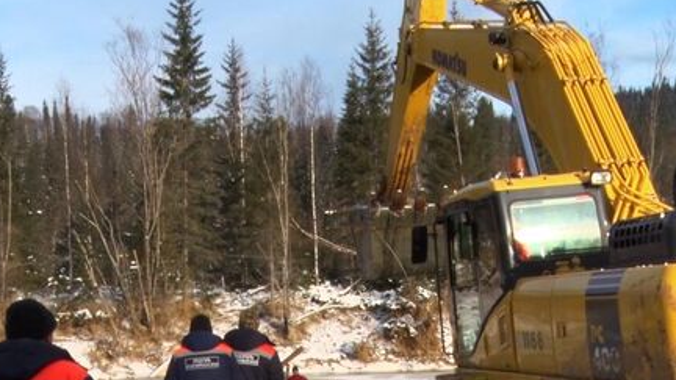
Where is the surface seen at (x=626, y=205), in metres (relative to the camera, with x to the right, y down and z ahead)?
(2.25, 0.12, 8.28)

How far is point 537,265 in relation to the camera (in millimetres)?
7941

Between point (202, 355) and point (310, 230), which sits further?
point (310, 230)

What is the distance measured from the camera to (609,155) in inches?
343

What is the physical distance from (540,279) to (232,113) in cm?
4358

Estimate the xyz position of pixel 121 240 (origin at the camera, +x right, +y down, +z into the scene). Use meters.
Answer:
(-7.34, 1.70, 35.77)

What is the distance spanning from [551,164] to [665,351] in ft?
14.4

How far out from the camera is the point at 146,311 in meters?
31.4

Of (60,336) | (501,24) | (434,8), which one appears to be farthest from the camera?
(60,336)

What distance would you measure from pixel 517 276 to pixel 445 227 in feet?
4.08

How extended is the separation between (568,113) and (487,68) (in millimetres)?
1437

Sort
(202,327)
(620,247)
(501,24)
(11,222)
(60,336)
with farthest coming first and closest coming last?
(11,222)
(60,336)
(501,24)
(202,327)
(620,247)

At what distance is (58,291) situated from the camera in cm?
3651

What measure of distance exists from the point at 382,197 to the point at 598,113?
406 centimetres

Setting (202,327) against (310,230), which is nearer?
(202,327)

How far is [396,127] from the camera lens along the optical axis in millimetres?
12498

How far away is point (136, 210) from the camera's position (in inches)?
1450

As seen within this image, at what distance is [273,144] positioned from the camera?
4339cm

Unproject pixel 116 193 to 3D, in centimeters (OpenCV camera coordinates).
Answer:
(-940, 13, 4492)

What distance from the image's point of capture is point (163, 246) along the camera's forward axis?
114 feet

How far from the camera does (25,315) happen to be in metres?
4.66

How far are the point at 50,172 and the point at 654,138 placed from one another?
37.0 m

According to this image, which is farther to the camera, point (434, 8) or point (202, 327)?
point (434, 8)
